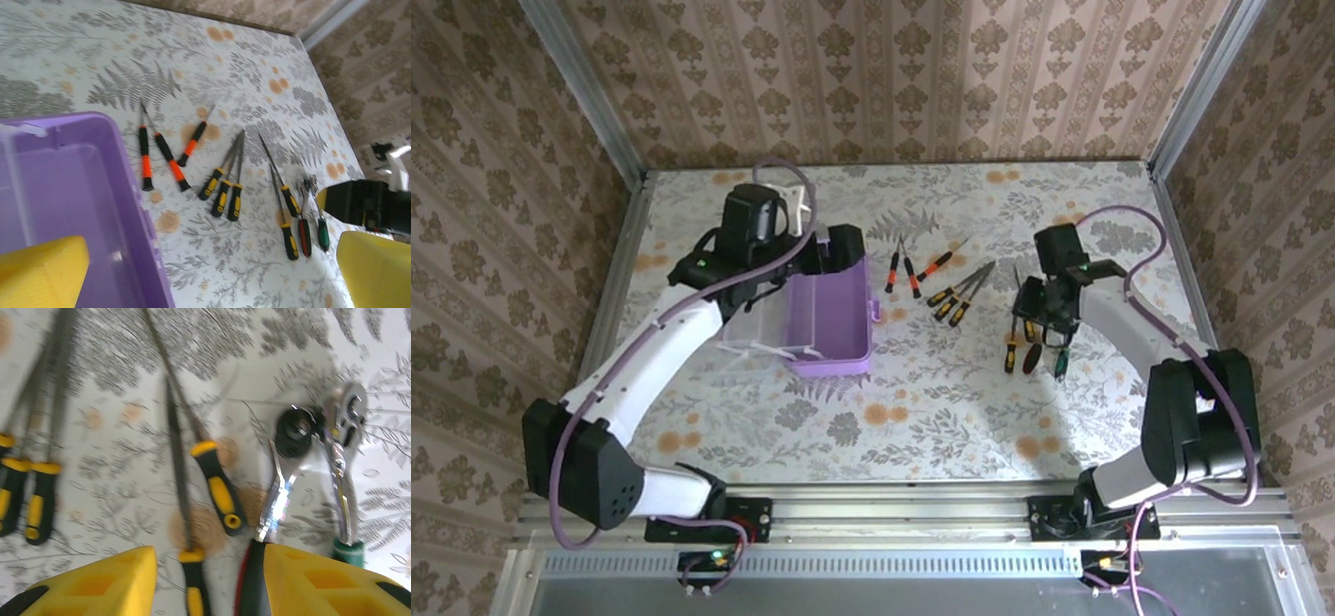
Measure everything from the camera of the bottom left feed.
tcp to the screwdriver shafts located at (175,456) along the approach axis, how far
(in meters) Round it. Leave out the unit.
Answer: 0.08
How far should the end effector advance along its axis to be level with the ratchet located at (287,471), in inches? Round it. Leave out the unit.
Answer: 2
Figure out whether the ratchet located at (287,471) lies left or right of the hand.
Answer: right
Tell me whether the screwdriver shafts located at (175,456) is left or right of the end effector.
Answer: left
